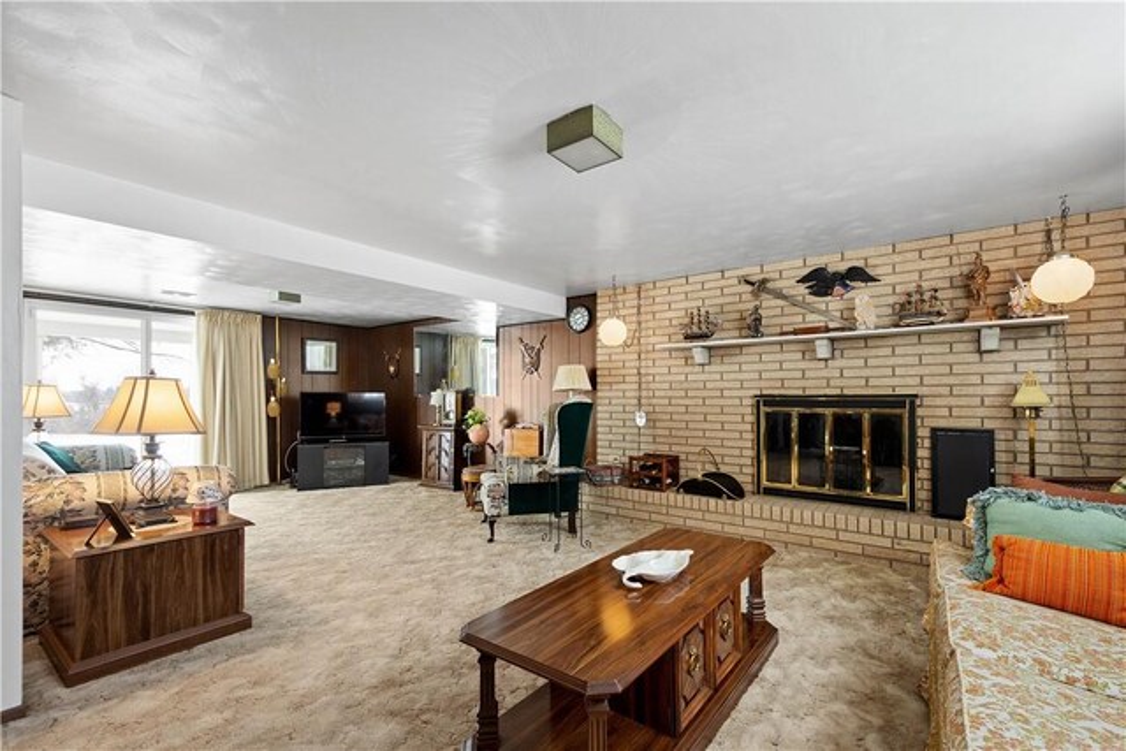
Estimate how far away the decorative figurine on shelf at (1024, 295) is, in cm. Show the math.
Opposite edges: (1017, 271), (1017, 317)
Real span ≈ 28.9 cm
Span in pixels = 317 - 271 = 46 px
Focal length ≈ 490 px
Distance from the camera = focal length * real span / span in pixels = 490 * 28.9 / 46 = 307.8 cm
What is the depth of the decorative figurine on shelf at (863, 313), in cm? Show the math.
Opposite edges: (862, 292), (867, 330)
Real span ≈ 28.7 cm
Span in pixels = sqrt((867 - 862)^2 + (330 - 292)^2) = 38 px
Distance from the camera = focal length * real span / span in pixels = 490 * 28.7 / 38 = 370.1 cm
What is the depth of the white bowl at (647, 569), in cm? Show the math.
Opposite edges: (614, 569), (692, 551)
Real span ≈ 32.1 cm
Span in pixels = sqrt((692 - 614)^2 + (569 - 551)^2) = 80 px
Distance from the camera = focal length * real span / span in pixels = 490 * 32.1 / 80 = 196.6 cm
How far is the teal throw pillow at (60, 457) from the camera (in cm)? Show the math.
Opposite edges: (44, 441), (79, 473)
Real span ≈ 37.1 cm
Span in pixels = sqrt((79 - 44)^2 + (473 - 441)^2) = 47 px
Distance from the camera = focal length * real span / span in pixels = 490 * 37.1 / 47 = 386.8 cm
